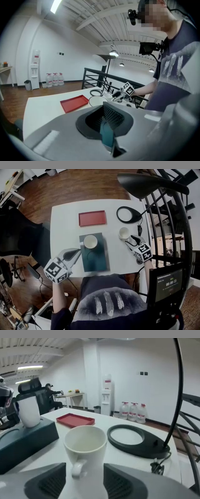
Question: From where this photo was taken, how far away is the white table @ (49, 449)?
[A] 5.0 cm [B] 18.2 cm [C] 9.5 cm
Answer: [B]

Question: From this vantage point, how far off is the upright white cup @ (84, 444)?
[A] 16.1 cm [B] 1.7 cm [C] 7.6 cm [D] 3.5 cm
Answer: [A]

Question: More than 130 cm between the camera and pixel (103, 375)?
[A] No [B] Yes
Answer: [B]

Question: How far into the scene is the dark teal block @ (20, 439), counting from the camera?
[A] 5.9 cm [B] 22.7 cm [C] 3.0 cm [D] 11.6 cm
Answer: [D]

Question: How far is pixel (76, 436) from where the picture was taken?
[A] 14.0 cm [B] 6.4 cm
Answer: [A]

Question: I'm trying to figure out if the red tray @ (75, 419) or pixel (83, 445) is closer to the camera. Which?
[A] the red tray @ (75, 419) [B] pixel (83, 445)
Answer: [B]

